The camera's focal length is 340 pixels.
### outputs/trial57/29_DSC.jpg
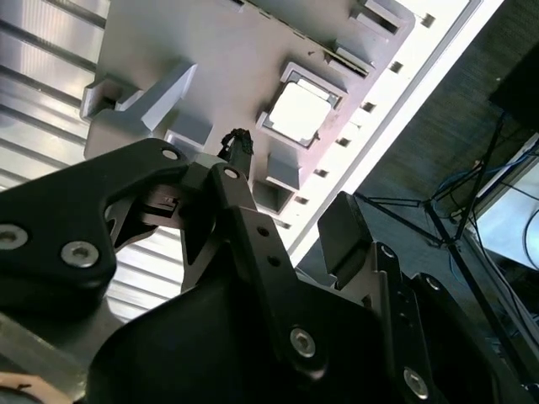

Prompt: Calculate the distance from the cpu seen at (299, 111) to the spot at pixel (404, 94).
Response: 9.8 cm

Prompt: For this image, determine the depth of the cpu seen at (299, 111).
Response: 28.7 cm

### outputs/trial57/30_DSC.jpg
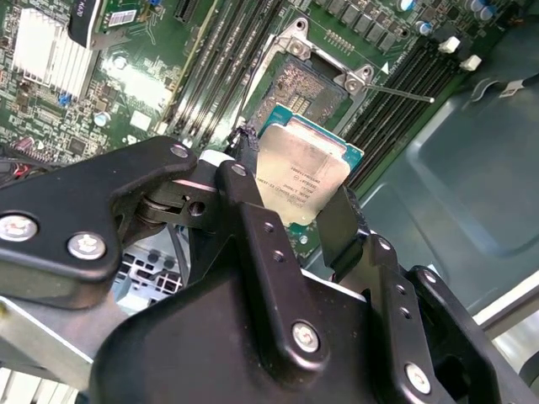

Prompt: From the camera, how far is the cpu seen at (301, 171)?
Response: 15.0 cm

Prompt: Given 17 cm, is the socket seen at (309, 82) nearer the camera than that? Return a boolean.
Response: False

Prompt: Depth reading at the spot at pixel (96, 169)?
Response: 8.3 cm

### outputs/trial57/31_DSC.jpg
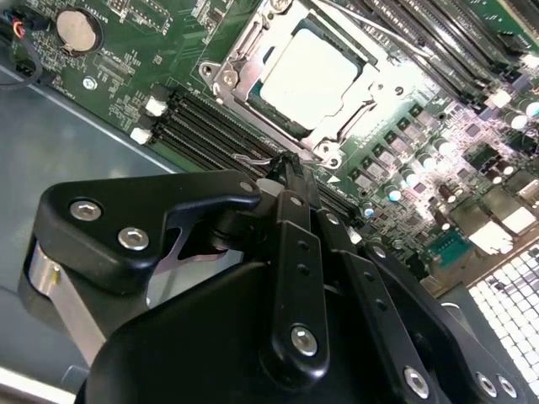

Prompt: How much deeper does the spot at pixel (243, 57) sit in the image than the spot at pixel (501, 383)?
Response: 9.6 cm

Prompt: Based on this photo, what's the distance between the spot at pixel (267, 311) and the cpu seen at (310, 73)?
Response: 14.3 cm

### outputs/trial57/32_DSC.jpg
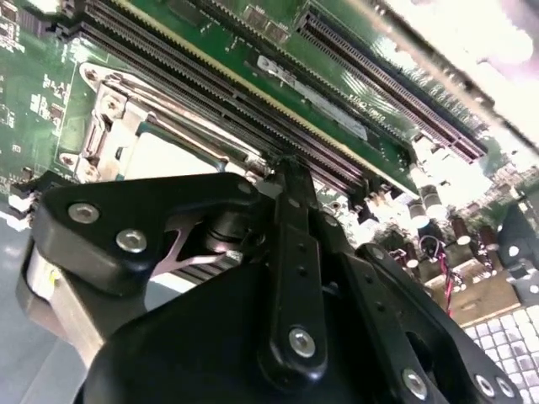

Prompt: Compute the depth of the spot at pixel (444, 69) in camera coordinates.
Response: 12.1 cm

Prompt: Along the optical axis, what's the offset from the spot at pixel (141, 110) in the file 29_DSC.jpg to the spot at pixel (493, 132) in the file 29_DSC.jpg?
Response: 98.5 cm

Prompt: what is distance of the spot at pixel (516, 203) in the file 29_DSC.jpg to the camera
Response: 119.2 cm

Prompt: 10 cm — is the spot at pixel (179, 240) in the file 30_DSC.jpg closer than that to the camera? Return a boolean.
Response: False

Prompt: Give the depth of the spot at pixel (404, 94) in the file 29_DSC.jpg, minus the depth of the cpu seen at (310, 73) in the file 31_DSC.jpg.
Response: 11.9 cm

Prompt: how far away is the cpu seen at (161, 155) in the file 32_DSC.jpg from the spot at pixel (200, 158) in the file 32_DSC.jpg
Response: 1.8 cm

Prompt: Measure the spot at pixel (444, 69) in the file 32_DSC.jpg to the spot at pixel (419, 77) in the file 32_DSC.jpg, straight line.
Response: 0.9 cm

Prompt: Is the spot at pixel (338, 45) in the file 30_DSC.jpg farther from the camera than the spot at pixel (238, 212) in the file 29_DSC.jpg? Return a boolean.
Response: True

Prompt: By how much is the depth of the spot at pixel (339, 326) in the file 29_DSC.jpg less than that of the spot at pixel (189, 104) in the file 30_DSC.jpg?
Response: 15.9 cm

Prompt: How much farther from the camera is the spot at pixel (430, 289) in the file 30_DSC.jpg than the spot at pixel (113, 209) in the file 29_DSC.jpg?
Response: 2.3 cm

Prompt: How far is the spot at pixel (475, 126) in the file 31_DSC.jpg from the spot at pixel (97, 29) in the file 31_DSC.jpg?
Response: 22.2 cm

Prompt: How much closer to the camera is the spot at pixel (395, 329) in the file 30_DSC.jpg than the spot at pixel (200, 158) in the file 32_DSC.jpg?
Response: 7.3 cm

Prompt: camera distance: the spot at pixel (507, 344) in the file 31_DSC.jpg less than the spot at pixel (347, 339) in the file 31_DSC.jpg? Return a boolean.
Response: False

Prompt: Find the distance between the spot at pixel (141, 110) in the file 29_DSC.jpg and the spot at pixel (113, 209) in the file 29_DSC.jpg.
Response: 12.2 cm

